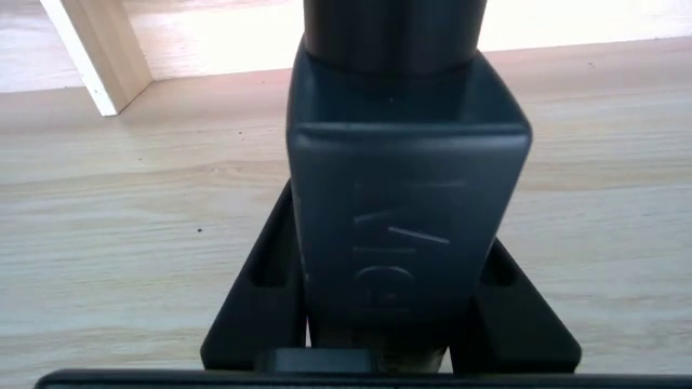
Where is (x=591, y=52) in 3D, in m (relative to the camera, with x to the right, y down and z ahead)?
(0.289, -0.168, 0.413)

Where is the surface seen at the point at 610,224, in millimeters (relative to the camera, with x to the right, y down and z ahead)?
(154, 17, 206)

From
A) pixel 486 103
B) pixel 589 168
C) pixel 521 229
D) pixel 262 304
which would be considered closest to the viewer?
pixel 486 103

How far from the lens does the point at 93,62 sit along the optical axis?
1.176ft

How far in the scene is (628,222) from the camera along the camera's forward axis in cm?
20.6

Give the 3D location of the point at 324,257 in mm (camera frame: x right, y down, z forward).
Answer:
(-4, 11, 66)

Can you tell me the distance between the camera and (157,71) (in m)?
0.45

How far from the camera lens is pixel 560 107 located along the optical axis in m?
0.32

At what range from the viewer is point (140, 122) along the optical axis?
361mm

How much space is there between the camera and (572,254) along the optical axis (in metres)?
0.19

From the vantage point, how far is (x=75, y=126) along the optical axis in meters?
0.37

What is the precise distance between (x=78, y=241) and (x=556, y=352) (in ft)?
0.87

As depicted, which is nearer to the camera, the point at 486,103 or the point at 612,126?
the point at 486,103

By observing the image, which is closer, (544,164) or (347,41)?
(347,41)

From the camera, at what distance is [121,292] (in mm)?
192

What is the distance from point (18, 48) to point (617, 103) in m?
0.66

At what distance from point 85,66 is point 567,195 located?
443 mm

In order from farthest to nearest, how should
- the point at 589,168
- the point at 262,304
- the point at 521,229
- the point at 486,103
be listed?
the point at 589,168, the point at 521,229, the point at 262,304, the point at 486,103

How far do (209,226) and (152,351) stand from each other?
8.3 centimetres

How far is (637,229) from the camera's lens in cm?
20.0

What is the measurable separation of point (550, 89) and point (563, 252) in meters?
0.22

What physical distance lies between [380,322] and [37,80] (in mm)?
576
